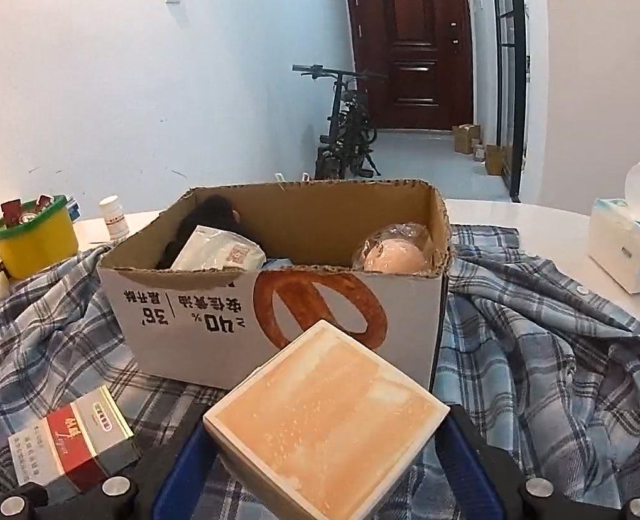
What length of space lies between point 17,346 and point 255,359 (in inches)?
10.03

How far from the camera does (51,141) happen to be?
0.74m

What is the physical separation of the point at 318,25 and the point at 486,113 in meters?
1.60

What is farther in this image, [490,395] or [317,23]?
[317,23]

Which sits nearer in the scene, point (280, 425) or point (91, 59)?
point (280, 425)

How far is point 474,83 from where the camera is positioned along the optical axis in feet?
11.17

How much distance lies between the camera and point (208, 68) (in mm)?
1351

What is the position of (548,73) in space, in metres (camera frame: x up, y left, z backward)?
(0.689, -0.794, -1.080)

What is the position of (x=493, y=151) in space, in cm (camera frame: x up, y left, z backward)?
(85.0, -129.4, -264.0)

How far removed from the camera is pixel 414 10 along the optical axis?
319.8 centimetres

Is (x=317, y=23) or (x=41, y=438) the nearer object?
(x=41, y=438)

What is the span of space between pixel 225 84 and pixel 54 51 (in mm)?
859

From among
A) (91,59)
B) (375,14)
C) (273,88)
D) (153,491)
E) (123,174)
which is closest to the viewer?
(153,491)

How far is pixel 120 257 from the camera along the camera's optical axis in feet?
0.81

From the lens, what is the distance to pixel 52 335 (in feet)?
0.97

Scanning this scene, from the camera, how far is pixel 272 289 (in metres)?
0.19

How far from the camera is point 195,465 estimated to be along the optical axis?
8.8cm

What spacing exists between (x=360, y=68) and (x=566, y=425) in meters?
4.11

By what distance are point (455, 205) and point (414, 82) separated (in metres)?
3.69

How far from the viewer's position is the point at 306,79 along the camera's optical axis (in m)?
2.40

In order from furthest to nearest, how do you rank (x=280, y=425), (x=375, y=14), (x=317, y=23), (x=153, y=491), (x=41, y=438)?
(x=375, y=14) → (x=317, y=23) → (x=41, y=438) → (x=280, y=425) → (x=153, y=491)

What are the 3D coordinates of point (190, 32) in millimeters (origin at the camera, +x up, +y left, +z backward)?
(864, 476, -1209)

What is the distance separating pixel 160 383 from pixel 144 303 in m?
0.07
